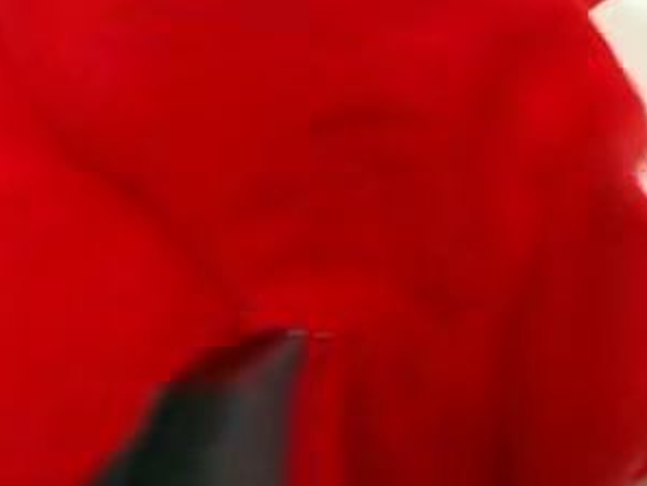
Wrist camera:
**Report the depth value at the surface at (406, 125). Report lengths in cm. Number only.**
12.3

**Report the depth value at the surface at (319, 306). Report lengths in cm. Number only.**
11.8

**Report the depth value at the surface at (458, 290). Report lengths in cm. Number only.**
11.0

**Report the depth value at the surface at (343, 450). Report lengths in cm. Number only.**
10.4

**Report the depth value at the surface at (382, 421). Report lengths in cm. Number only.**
10.5

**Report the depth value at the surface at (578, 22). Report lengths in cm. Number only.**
12.4

